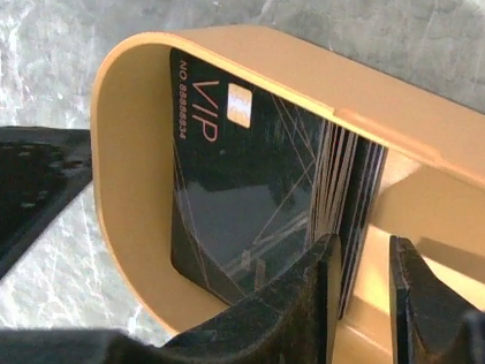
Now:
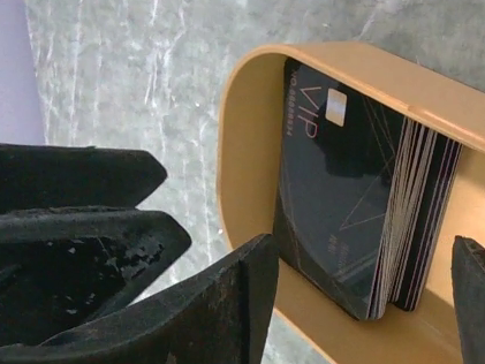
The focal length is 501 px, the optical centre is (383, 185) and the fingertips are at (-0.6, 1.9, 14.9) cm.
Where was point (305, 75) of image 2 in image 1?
[198, 68]
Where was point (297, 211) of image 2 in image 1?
[200, 223]
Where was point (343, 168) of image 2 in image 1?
[253, 175]
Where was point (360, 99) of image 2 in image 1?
[268, 98]
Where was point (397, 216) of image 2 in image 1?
[319, 225]
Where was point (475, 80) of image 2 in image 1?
[397, 68]
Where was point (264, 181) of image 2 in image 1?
[155, 191]
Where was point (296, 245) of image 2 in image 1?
[202, 262]
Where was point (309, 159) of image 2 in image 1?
[210, 165]
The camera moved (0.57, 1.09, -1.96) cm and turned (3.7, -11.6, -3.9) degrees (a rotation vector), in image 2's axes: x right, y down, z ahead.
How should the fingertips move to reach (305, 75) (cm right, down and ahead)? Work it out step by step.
In image 1: (198, 68)
Lens distortion: small
Without the rotation = (198, 68) rotated by (-3.7, 11.6, 3.9) degrees = (315, 98)
Disparity in y = 98 - 75 = 23 px
Pixels from centre = 98 - 185 = -87 px
Depth = (focal length * move down - pixels from centre * move ahead) / disparity = (501 * 1.09 - (-87) * (-1.96)) / 23 = (546.09 - 170.52) / 23 = 375.57 / 23 = 16.3 cm
Right of the camera = (x - centre x) * depth / focal length = (305 - 383) * 16.3 / 501 = -2.5 cm
Down from the camera = (y - centre y) * depth / focal length = (75 - 185) * 16.3 / 501 = -3.6 cm
Offset = (right, down, depth) - fingertips = (-2.5, -3.6, 16.3) - (-0.6, 1.9, 14.9) = (-1.9, -5.5, 1.4) cm
Between the fingers? no
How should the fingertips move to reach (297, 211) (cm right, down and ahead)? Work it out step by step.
In image 1: (200, 223)
Lens distortion: small
Without the rotation = (200, 223) rotated by (-3.7, 11.6, 3.9) degrees = (305, 244)
Disparity in y = 244 - 211 = 33 px
Pixels from centre = 244 - 185 = 59 px
Depth = (focal length * move down - pixels from centre * move ahead) / disparity = (501 * 1.09 - 59 * (-1.96)) / 33 = (546.09 - (-115.64)) / 33 = 661.73 / 33 = 20.1 cm
Right of the camera = (x - centre x) * depth / focal length = (297 - 383) * 20.1 / 501 = -3.5 cm
Down from the camera = (y - centre y) * depth / focal length = (211 - 185) * 20.1 / 501 = 1.0 cm
Offset = (right, down, depth) - fingertips = (-3.5, 1.0, 20.1) - (-0.6, 1.9, 14.9) = (-2.9, -0.9, 5.2) cm
Between the fingers? no
